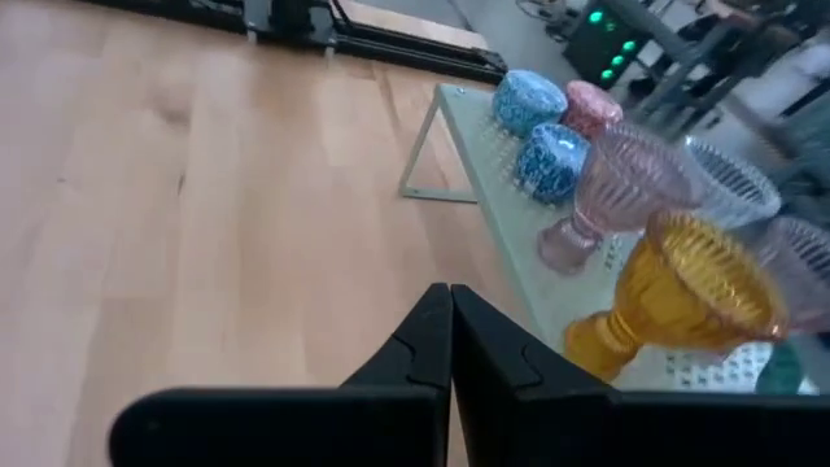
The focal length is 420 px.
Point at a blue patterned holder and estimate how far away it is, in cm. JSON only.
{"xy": [528, 99], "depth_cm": 35.8}
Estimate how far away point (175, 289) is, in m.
0.327
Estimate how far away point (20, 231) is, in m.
0.312
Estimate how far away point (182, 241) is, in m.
0.353
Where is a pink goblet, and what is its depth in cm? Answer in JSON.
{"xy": [638, 179], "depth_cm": 22.5}
